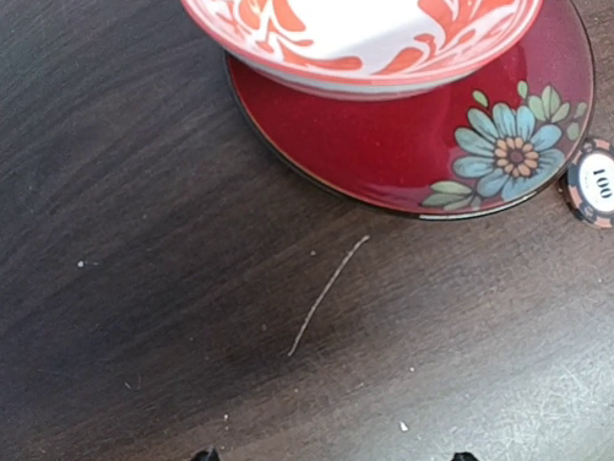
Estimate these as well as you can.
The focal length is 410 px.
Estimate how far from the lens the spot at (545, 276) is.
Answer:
Approximately 15.1 centimetres.
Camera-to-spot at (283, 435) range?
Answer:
Approximately 15.0 centimetres.
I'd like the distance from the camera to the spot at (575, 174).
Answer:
Approximately 14.9 centimetres.
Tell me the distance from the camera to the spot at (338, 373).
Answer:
Approximately 15.2 centimetres.
